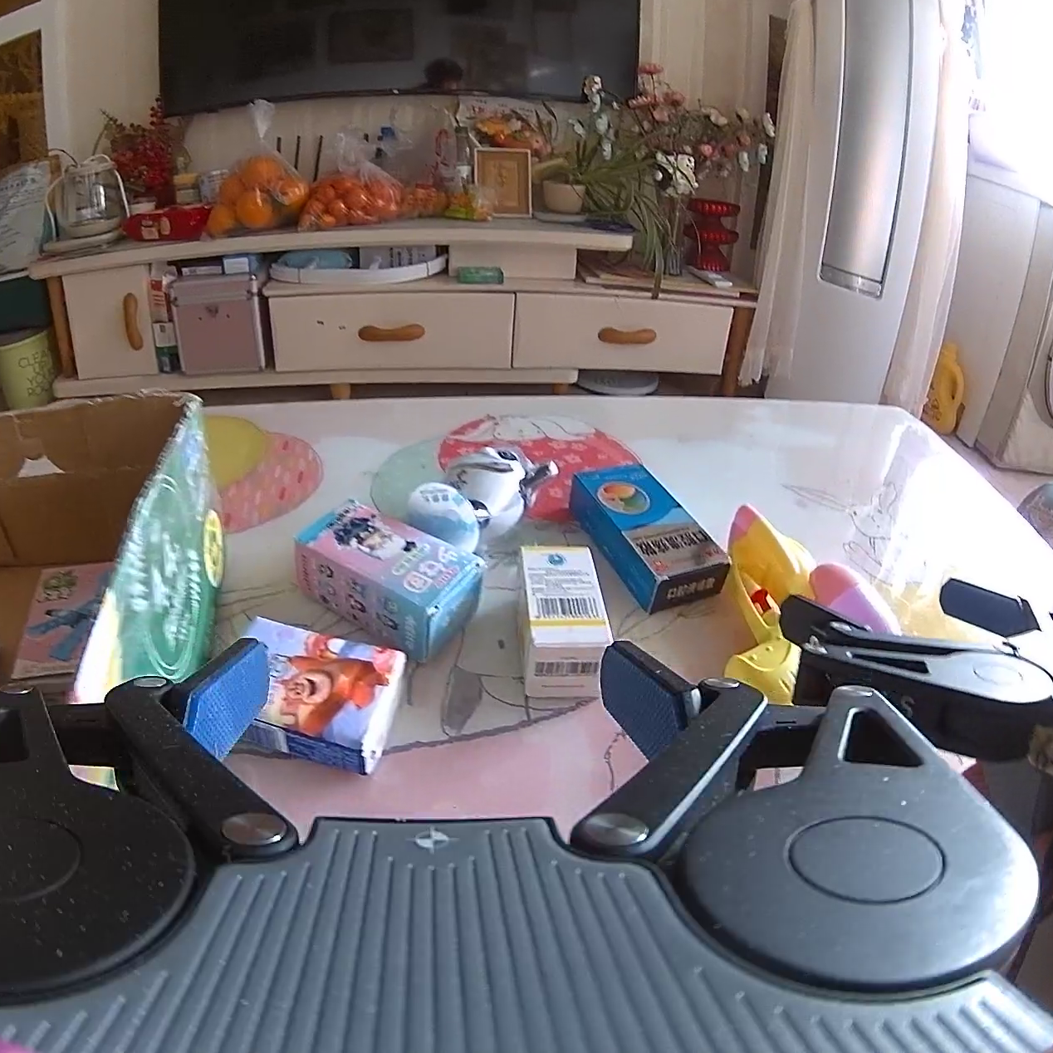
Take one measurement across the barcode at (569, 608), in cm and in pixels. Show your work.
Physical size ≈ 2.8 cm
Endpoints: (537, 608), (597, 608)
Size in pixels = 597 - 537 = 60 px
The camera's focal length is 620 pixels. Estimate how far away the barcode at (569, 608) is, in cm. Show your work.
Depth = focal length × physical size / size in pixels = 620 × 2.8 / 60 = 28.9 cm
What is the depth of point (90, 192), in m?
1.115
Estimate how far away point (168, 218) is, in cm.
112.1
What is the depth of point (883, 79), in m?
0.835
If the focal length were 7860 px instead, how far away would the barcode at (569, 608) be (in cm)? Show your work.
Depth = focal length × physical size / size in pixels = 7860 × 2.8 / 60 = 366.8 cm
